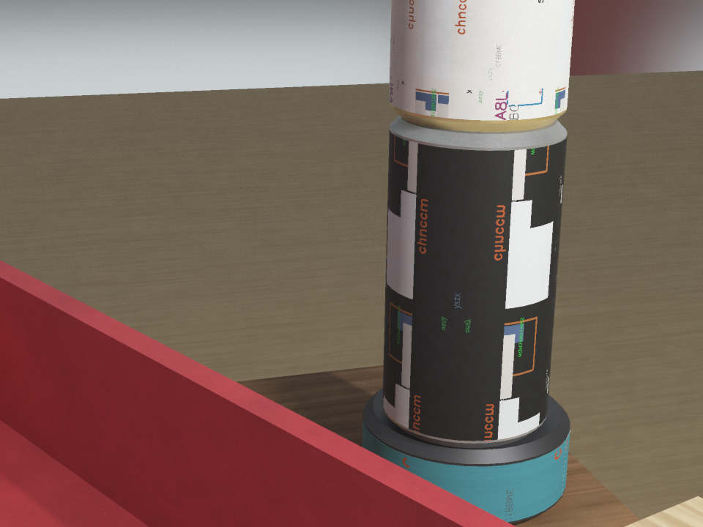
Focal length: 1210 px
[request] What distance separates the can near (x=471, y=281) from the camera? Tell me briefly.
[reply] That's 436 mm.
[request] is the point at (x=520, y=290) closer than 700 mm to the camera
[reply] yes
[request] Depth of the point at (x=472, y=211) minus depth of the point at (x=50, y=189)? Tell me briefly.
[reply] Approximately -2941 mm.
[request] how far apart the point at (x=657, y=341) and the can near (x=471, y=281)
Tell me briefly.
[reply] Estimated: 1997 mm.
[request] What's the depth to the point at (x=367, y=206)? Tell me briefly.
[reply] 3252 mm or so.
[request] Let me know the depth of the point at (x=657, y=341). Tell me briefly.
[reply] Its depth is about 2349 mm.
